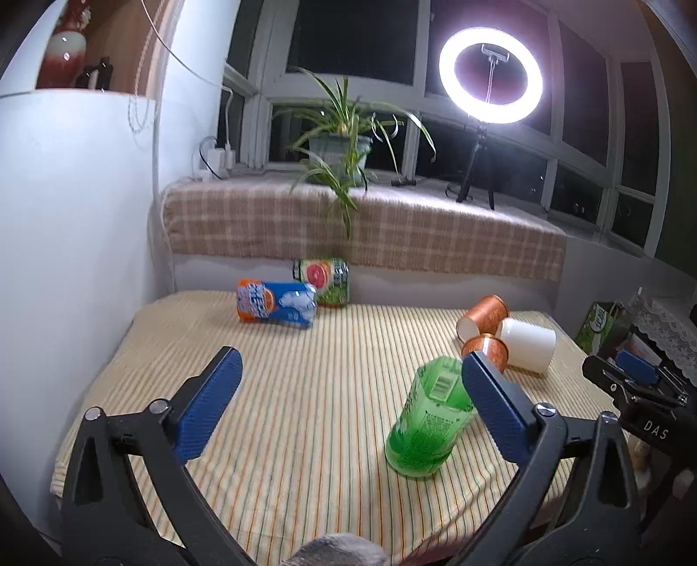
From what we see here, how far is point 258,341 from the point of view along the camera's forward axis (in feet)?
1.21

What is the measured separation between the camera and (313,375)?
1.066 ft

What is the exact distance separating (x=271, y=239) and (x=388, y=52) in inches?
43.07

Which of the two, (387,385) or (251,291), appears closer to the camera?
(387,385)

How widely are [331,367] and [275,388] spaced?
0.266 feet

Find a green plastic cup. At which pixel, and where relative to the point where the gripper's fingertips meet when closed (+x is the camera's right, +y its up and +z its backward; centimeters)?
(429, 418), offset (5.9, -6.9, -3.9)

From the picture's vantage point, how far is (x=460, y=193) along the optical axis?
554 millimetres

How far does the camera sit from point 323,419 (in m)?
0.27

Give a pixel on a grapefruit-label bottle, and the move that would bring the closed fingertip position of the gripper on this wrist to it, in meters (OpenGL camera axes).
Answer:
[322,281], offset (-0.045, 0.026, -0.316)

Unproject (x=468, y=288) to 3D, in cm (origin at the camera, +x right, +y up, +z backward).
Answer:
(26.0, -2.9, -54.5)

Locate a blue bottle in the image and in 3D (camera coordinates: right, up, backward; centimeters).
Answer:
(276, 302), at (-10.9, -4.0, -38.9)

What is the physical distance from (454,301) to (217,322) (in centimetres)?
47.0

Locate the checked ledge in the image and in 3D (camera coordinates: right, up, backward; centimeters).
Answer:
(392, 235), at (7.8, 7.4, -48.7)

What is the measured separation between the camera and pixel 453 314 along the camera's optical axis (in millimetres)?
494

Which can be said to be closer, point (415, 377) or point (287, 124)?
point (415, 377)

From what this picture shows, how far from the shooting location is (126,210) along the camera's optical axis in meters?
0.34

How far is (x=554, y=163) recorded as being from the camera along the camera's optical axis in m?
1.12

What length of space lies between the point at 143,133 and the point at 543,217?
5.761 ft

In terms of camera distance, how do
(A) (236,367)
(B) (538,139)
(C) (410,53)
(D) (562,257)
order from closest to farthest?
(A) (236,367) → (D) (562,257) → (C) (410,53) → (B) (538,139)

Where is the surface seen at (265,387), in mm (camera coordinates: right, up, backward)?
(-103, -135, -294)

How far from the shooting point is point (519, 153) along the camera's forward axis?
113.4cm
